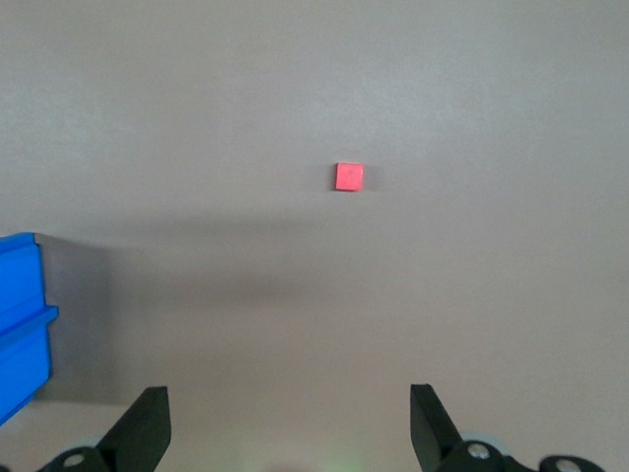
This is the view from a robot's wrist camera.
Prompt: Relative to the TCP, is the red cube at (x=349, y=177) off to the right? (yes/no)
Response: Yes.

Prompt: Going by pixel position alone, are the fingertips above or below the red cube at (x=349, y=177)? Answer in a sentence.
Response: In the 2D image, the fingertips are below the red cube at (x=349, y=177).

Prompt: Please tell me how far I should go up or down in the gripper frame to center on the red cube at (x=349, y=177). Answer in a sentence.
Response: The up/down move of the end effector in its own frame that lines it up with the red cube at (x=349, y=177) is 0.103 metres up.

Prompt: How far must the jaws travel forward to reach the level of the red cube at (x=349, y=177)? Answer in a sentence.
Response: The approach depth from the fingertips to the red cube at (x=349, y=177) is about 0.408 metres.

